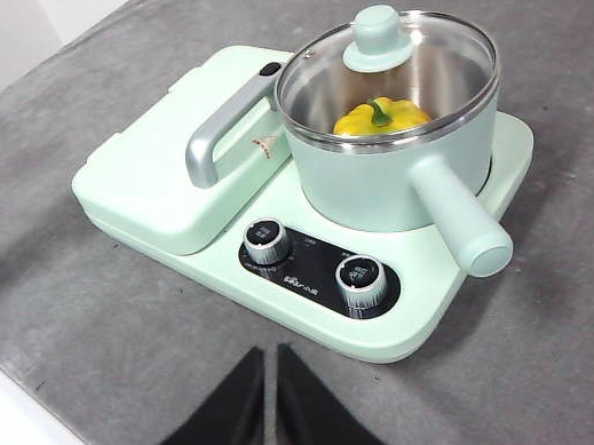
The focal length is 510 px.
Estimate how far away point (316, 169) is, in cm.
37.9
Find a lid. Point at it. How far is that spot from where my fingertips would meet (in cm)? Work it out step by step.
Where the fingertips would meet: at (271, 363), depth ≈ 12.3 cm
Lid: at (448, 76), depth ≈ 39.0 cm
Forward = object depth - fingertip depth = 39.0 - 12.3 = 26.7 cm
Right of the fingertips ≈ 13.4 cm
Down from the fingertips ≈ -15.3 cm
Distance = √(forward² + right² + down²) = √(26.7² + 13.4² + (-15.3)²) = 33.6 cm
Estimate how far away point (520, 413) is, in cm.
33.5
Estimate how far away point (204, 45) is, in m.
0.795
